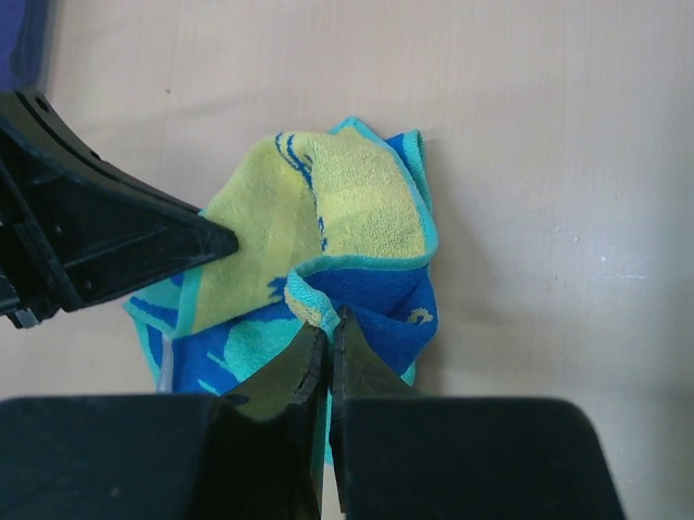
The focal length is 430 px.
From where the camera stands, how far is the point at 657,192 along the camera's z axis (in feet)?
0.651

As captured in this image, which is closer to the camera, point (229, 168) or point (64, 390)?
point (229, 168)

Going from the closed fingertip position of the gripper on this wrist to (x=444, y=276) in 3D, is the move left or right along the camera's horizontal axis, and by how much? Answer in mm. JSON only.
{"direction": "right", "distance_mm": 58}

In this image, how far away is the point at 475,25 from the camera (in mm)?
246

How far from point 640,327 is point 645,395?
31 millimetres

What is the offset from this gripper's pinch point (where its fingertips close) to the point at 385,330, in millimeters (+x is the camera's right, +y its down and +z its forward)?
(19, 7, 17)

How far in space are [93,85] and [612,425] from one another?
1.638 feet

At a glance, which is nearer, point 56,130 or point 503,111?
point 56,130

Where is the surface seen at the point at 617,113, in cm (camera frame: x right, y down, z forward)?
(13.2, -7.4, 20.9)

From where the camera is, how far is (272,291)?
0.246 metres

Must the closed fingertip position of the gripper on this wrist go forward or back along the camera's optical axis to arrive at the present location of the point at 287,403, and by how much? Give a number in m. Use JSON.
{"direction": "back", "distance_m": 0.078}

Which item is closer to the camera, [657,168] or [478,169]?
[657,168]

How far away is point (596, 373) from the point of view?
8.01 inches

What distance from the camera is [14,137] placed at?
6.77 inches

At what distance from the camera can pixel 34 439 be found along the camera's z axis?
32 millimetres

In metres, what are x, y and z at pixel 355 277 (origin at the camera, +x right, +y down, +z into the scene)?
(0.002, 0.006, 0.178)

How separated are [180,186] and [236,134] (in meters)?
0.066

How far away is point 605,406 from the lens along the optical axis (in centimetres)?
20.1

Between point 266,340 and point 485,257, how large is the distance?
13.6 cm

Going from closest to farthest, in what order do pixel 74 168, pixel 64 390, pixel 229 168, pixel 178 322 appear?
pixel 74 168
pixel 178 322
pixel 229 168
pixel 64 390

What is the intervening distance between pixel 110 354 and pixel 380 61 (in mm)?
326

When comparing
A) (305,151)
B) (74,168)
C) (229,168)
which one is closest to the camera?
(74,168)

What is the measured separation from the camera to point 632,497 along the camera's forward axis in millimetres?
193

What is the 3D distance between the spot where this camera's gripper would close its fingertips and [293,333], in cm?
10.9

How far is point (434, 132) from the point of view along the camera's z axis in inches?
9.89

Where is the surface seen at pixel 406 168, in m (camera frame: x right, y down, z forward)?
(0.030, -0.050, 0.227)

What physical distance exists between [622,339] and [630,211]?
0.061 meters
